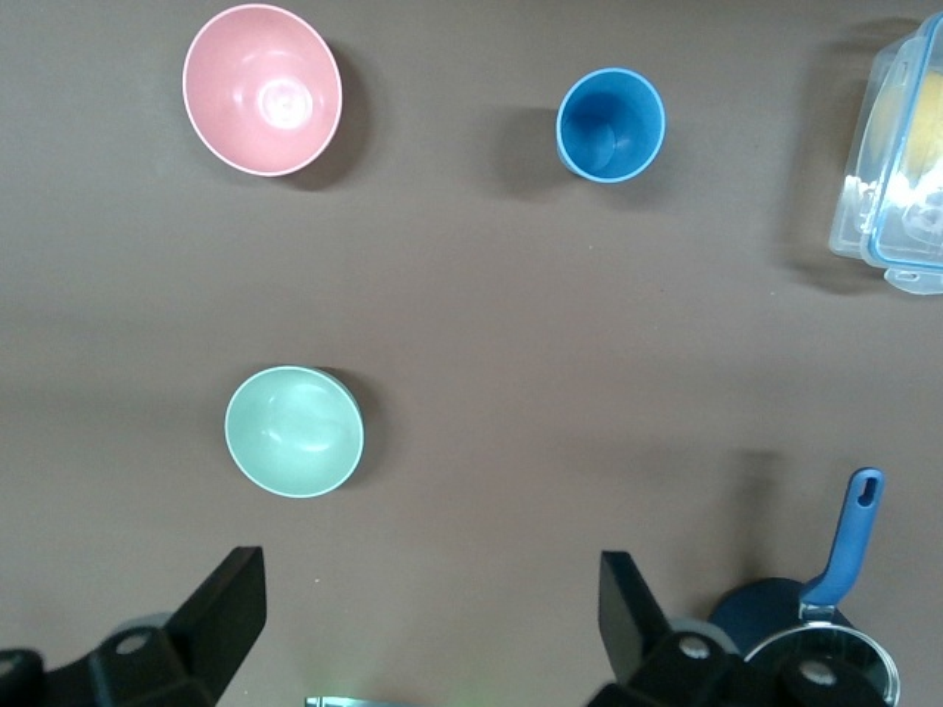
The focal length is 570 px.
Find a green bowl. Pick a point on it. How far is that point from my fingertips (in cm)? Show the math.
Where the fingertips would meet: at (437, 563), depth ≈ 16.4 cm
Green bowl: at (292, 416), depth ≈ 59.7 cm
Ahead = object depth − fingertip depth = 59.7 − 16.4 = 43.3 cm
Right of the fingertips ≈ -18.1 cm
Down from the fingertips ≈ 0.3 cm
Straight-line distance = √(ahead² + right² + down²) = √(43.3² + (-18.1)² + 0.3²) = 46.9 cm
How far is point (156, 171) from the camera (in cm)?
54.4
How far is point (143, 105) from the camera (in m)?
0.531
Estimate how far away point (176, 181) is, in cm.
54.6
